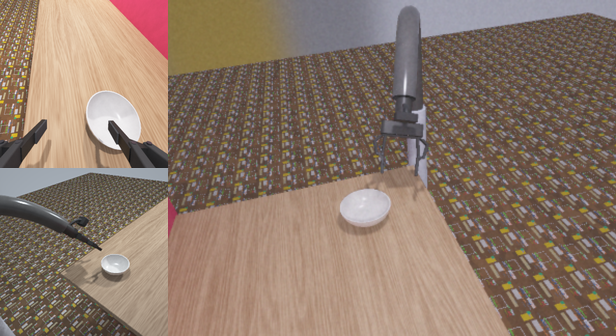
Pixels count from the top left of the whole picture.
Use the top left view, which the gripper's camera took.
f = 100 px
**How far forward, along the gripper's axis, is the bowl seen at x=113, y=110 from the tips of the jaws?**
14.9 cm

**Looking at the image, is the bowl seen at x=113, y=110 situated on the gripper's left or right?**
right

